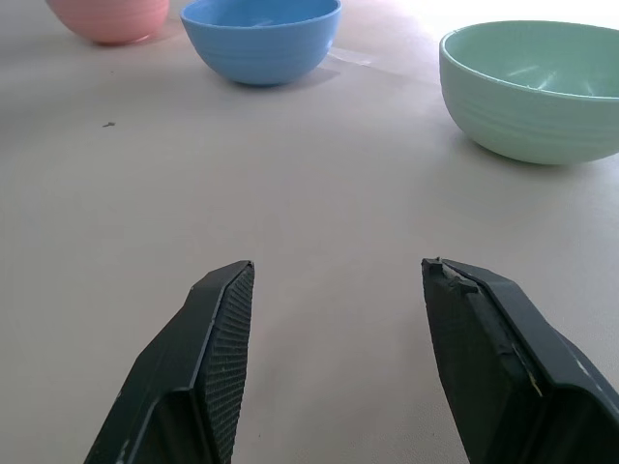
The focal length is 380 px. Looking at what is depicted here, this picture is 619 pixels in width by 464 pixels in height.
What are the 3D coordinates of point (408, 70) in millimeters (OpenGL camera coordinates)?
(92, 145, -340)

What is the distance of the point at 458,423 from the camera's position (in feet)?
0.248

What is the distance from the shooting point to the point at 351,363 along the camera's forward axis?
0.106 meters

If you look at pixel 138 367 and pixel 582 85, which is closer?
pixel 138 367

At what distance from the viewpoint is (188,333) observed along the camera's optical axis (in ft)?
0.220

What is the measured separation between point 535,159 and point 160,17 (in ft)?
1.276

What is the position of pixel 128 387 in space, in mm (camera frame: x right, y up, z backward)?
(-28, -25, -60)

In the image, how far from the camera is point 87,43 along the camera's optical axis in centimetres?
43.4

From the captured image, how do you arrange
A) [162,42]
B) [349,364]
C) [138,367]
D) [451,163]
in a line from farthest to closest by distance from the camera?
[162,42] → [451,163] → [349,364] → [138,367]

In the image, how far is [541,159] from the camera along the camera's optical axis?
0.710 ft

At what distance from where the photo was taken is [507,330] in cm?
6.5

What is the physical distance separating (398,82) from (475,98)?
0.121 metres

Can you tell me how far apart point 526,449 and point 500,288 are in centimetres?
2.7

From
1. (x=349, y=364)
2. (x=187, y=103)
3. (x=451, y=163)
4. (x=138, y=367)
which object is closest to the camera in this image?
(x=138, y=367)

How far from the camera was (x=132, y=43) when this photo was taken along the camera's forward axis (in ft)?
1.394

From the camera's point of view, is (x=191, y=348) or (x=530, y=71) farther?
(x=530, y=71)

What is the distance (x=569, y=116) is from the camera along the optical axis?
0.188 metres

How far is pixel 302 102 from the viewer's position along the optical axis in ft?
0.978

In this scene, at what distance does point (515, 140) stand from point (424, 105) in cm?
9.4

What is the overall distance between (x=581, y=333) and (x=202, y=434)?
0.147 metres

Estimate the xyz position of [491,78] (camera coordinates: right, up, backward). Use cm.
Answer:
(9.7, 8.0, -19.9)

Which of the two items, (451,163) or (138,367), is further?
(451,163)

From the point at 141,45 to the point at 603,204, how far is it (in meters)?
0.446
